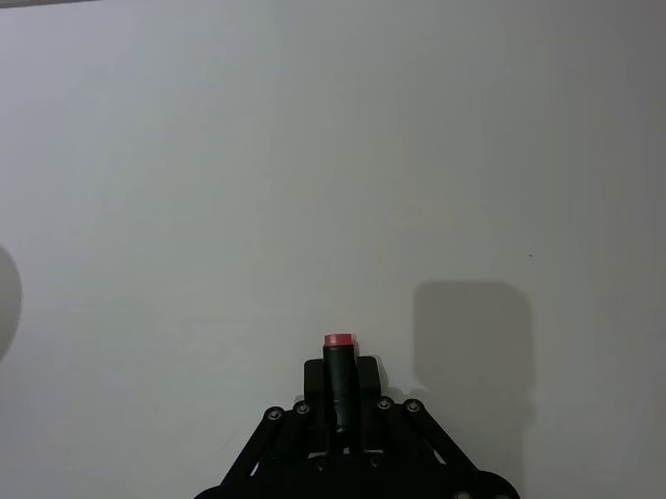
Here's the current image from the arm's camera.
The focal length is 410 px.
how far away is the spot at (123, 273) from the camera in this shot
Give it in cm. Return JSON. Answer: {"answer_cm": 20}
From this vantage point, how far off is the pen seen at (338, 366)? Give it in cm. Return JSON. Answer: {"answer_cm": 17}
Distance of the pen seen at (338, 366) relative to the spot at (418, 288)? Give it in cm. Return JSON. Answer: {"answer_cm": 6}
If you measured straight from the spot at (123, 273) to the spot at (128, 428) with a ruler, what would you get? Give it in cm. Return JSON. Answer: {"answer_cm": 7}
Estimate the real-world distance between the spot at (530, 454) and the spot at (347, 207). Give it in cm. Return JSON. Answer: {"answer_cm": 14}
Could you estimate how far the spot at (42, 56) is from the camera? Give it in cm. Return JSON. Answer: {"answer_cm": 24}
